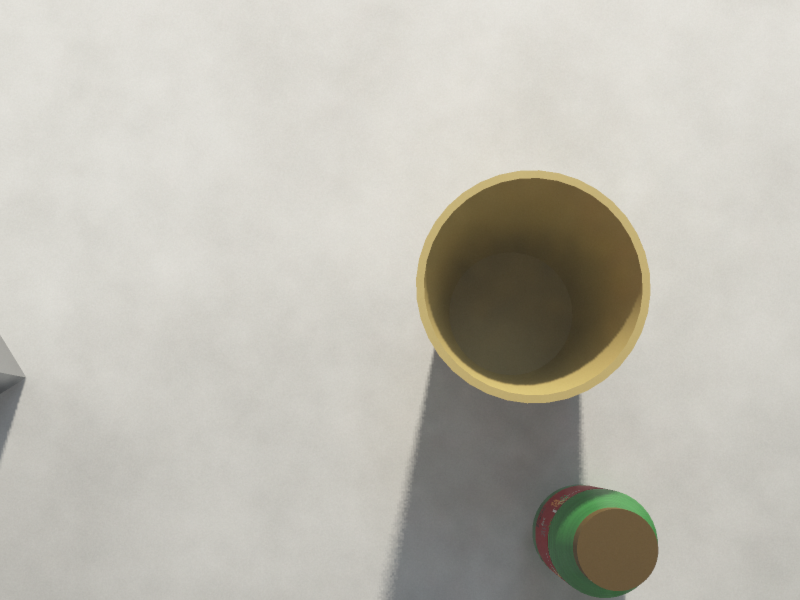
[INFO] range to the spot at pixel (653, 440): 647 millimetres
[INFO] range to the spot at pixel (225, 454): 647 millimetres
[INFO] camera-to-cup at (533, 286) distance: 651 millimetres
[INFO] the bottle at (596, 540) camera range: 530 millimetres
